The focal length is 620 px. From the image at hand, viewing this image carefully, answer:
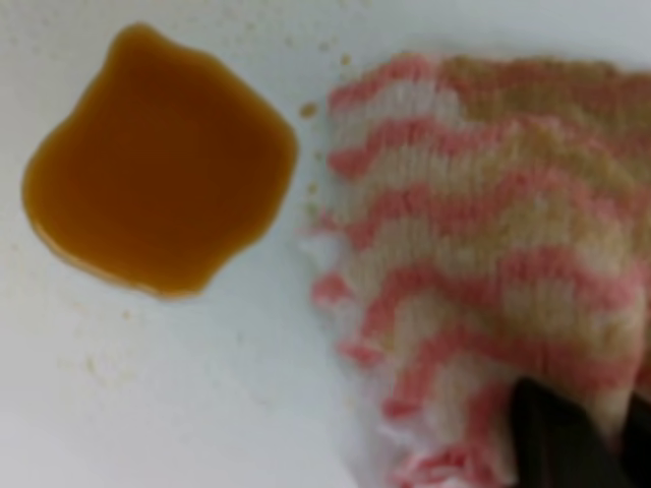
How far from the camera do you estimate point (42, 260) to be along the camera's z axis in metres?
0.133

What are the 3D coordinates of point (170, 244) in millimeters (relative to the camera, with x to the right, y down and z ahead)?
(-31, -4, 133)

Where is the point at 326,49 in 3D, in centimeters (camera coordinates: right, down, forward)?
(0.2, -4.5, 13.1)

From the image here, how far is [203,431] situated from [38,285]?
0.156 ft

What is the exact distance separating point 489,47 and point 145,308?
0.093 meters

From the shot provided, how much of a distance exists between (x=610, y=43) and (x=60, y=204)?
122 mm

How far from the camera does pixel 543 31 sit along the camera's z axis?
5.24 inches

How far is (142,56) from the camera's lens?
12.9 centimetres

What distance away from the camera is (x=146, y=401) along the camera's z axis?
0.136 meters

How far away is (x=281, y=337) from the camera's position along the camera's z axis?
0.134 metres

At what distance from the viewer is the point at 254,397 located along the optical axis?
13.5 cm

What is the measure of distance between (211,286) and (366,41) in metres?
0.062

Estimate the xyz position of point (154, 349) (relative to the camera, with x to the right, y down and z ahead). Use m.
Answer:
(-0.035, 0.019, 0.135)

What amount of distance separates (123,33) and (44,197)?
3.8 cm

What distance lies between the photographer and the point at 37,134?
0.427 feet

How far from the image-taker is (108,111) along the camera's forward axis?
13.0 centimetres

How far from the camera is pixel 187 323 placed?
13.4 centimetres

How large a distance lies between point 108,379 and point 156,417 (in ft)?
0.043
